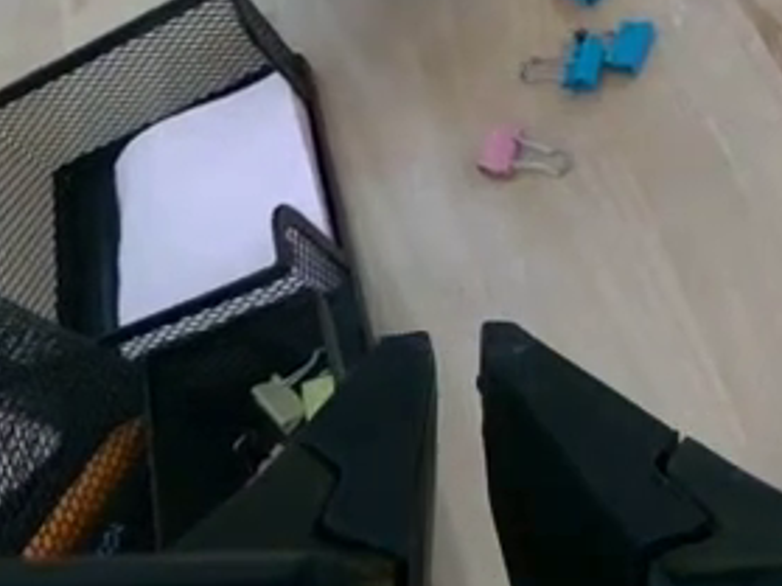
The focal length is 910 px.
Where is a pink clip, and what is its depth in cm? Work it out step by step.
Pixel: (514, 155)
Edges: (480, 152), (564, 152)
Apparent size = 564 - 480 = 84 px
True size: about 2.4 cm
Distance = focal length * true size / apparent size = 910 * 2.4 / 84 = 26.0 cm
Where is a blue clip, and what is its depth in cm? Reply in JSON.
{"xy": [632, 40], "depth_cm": 26.3}
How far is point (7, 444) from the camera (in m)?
0.201
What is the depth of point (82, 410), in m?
0.224
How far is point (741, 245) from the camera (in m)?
0.229
